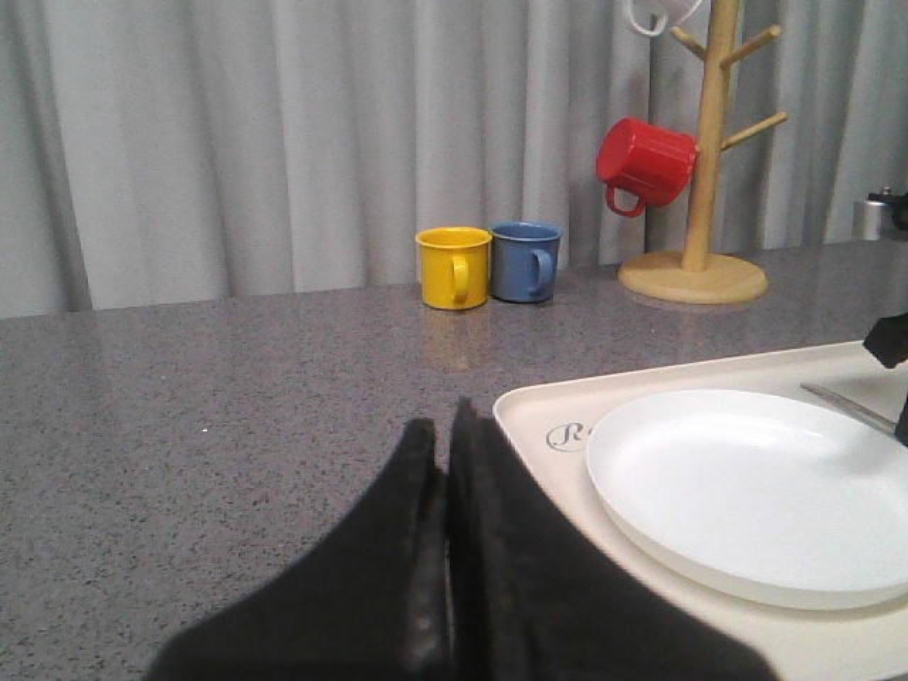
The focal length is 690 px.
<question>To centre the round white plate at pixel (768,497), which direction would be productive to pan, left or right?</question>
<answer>right</answer>
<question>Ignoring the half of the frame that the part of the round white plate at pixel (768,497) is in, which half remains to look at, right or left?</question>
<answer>left</answer>
